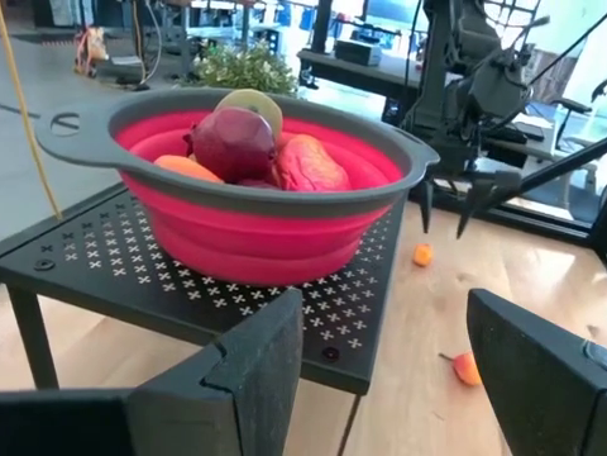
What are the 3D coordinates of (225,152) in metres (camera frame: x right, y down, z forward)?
(-0.042, -0.041, 0.233)

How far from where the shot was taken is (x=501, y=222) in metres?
0.710

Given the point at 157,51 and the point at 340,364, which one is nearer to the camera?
the point at 340,364

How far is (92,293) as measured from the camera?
9.09 inches

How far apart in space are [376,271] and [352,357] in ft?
0.276

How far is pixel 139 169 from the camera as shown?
18.6 centimetres

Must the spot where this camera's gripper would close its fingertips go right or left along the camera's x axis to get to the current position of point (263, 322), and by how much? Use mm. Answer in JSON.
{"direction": "left", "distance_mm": 29}

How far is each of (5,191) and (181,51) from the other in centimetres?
244.5

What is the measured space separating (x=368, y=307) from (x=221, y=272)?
0.090m

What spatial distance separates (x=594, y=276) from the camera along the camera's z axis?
59.4cm

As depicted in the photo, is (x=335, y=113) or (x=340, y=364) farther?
(x=335, y=113)

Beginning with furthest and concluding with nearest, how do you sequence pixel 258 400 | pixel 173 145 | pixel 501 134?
pixel 501 134 > pixel 173 145 > pixel 258 400

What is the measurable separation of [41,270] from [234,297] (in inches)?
4.20

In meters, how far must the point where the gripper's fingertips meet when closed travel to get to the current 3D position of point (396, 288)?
0.411

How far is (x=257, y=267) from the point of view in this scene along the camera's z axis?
0.228 meters

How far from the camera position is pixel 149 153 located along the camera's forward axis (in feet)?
0.947

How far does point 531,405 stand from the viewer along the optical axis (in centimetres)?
7.2

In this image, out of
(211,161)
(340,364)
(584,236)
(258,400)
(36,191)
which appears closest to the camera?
(258,400)

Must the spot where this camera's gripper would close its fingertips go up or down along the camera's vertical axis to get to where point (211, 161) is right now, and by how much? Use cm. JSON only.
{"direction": "up", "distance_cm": 5.7}

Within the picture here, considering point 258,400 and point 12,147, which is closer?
point 258,400

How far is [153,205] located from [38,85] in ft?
13.580

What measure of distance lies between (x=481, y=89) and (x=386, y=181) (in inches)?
10.00

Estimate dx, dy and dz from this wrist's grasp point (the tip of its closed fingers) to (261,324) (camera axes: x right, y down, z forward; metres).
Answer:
(-0.030, -0.001, -0.024)

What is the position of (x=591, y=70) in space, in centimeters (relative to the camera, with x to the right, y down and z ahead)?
(281.0, -154.4, 372.7)

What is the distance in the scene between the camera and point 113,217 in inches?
11.71

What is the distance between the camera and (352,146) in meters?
0.325

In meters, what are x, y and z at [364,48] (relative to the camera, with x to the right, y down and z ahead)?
(0.174, -0.504, 1.146)
